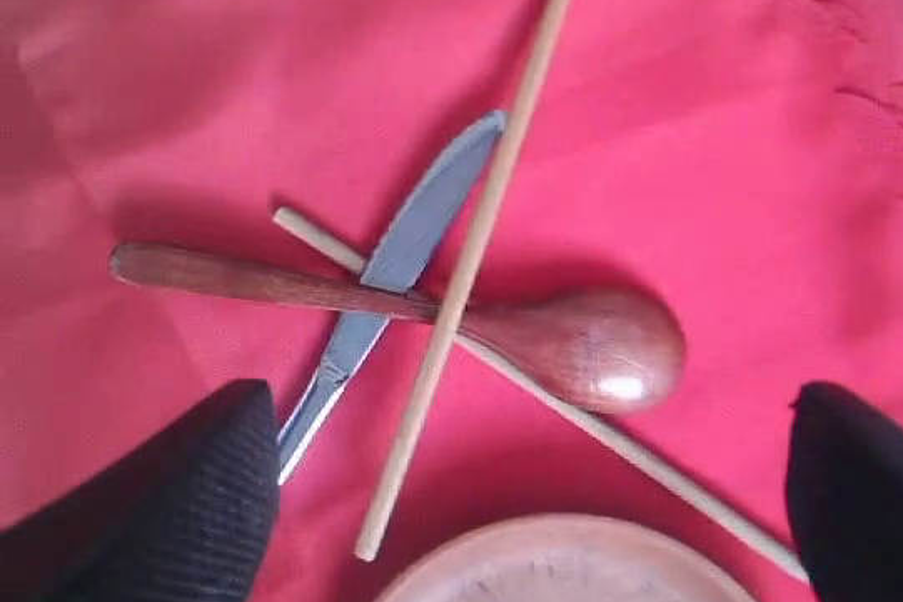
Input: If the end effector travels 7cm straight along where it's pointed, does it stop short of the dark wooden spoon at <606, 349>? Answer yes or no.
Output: Yes.
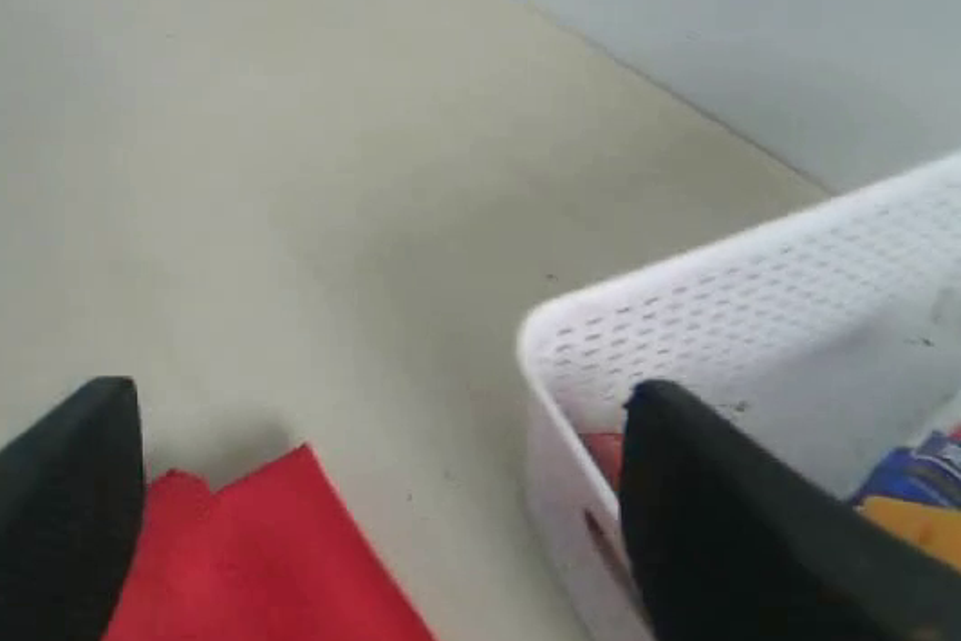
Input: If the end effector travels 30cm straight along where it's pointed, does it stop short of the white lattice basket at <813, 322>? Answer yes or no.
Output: No.
